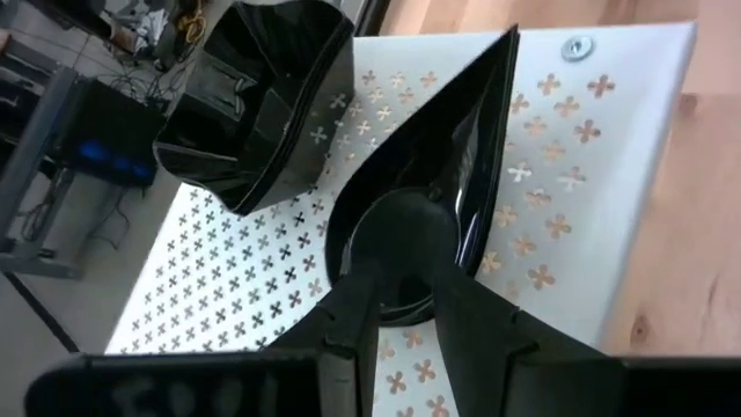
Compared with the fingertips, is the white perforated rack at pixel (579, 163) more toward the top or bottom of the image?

top

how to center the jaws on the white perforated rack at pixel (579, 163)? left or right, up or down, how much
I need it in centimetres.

5.3 to the right and 3.0 up

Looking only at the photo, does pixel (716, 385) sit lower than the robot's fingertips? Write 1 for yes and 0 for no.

1

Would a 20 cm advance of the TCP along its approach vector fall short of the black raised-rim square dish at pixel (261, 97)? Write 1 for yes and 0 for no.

0

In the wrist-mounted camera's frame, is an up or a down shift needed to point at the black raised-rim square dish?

up

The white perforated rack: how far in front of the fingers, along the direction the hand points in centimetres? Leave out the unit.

1.7

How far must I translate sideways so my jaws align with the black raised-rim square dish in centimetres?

6.9 to the left

